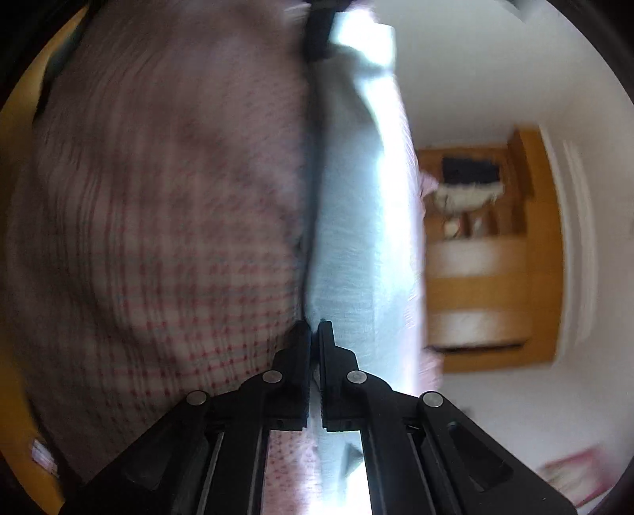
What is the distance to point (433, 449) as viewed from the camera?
45mm

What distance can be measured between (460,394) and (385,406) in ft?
8.908

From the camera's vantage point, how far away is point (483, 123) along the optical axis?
85.12 inches

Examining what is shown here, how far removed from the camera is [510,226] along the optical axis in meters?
2.483

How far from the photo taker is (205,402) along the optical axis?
6.2cm

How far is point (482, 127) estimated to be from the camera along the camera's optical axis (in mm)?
2266

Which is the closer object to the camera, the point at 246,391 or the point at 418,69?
the point at 246,391

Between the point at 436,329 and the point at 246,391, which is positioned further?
the point at 436,329

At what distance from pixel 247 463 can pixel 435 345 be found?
9.892ft

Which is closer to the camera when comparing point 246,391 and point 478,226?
point 246,391

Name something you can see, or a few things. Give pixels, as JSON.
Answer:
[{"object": "pale cloth", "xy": [349, 237]}, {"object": "white wall", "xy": [475, 59]}]

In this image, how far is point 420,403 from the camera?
0.062 meters

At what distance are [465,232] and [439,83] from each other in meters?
1.867

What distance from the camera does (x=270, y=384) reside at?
0.073 metres

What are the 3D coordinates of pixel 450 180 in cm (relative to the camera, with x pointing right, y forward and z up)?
(176.7, 275.8, 114.9)

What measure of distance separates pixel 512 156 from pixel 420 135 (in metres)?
1.414

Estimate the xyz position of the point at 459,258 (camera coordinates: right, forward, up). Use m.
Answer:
(1.653, 2.503, 0.090)

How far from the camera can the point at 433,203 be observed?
2.962 m
